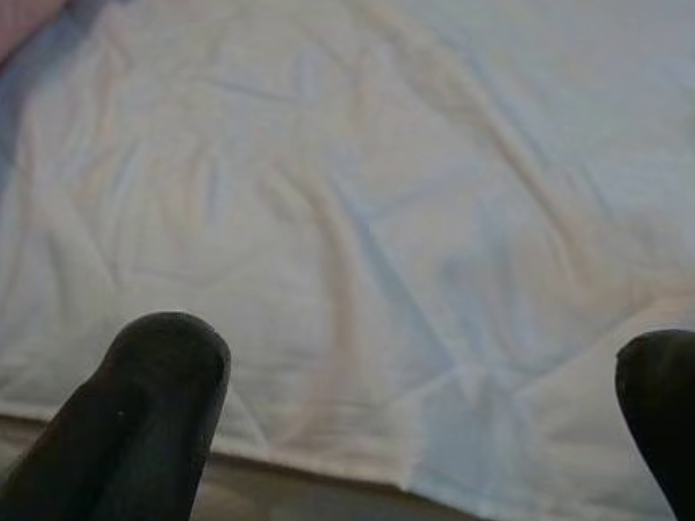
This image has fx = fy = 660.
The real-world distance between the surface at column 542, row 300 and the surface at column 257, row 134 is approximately 19.3 centimeters.
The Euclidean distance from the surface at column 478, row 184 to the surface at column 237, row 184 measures 13.4 centimeters.
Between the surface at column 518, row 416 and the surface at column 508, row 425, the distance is 0.6 centimeters.
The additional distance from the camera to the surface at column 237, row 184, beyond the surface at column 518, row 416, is 7.6 centimeters.
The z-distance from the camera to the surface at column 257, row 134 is 40.0 centimeters.
